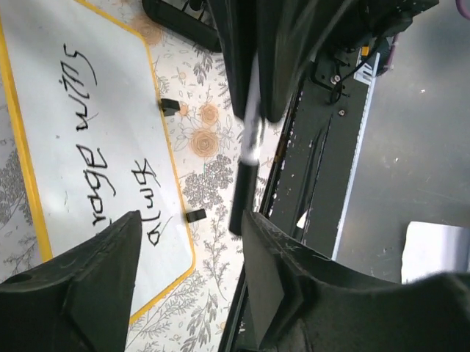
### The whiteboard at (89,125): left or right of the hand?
Left, that's it.

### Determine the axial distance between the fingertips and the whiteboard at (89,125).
Approx. 130 millimetres.

